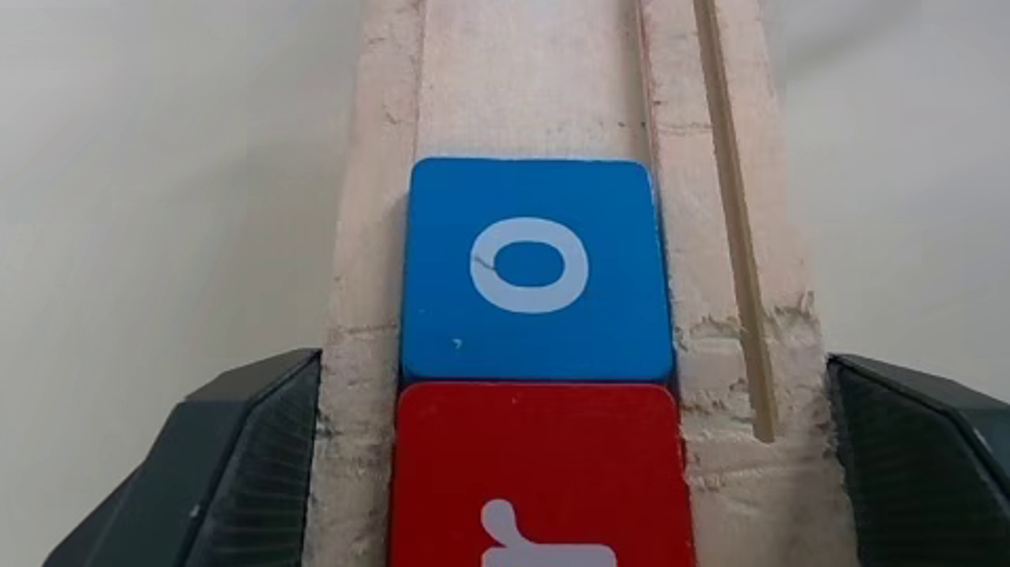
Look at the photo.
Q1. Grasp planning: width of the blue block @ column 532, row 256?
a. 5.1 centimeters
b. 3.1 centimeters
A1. b

